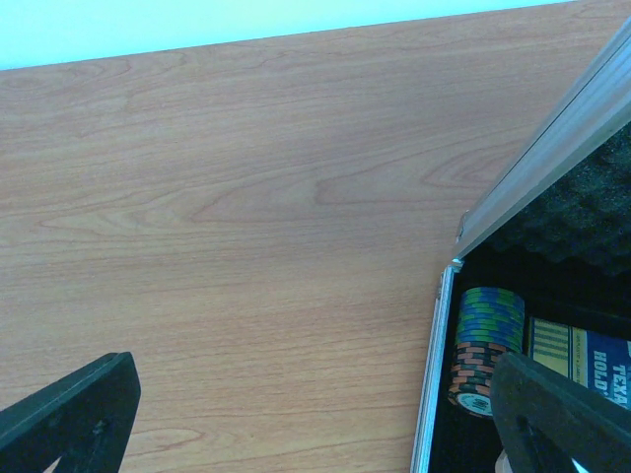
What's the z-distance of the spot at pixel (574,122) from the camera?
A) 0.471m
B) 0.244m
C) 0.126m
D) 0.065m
C
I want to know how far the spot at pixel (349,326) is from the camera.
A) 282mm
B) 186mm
A
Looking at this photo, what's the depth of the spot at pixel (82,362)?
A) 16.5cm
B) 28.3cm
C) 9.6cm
B
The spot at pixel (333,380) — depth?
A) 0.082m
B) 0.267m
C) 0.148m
B
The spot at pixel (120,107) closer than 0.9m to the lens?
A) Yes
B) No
A
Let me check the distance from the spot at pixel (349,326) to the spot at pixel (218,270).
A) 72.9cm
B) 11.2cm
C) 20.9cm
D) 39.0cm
B
